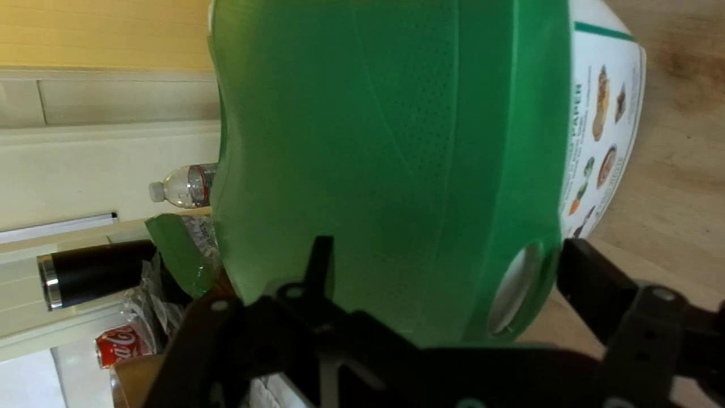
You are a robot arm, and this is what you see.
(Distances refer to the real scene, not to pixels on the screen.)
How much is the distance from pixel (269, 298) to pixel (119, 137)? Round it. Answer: The distance of pixel (269, 298) from pixel (119, 137) is about 6 ft.
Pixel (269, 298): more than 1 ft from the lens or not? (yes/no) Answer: no
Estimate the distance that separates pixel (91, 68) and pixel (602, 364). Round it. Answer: In the real scene, pixel (91, 68) and pixel (602, 364) are separated by 6 ft, point to point.
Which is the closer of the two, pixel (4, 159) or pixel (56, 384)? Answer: Depth-wise, of pixel (4, 159) and pixel (56, 384), the nearer is pixel (4, 159).
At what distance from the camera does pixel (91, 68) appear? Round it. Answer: The distance between the lens and pixel (91, 68) is 5 ft.
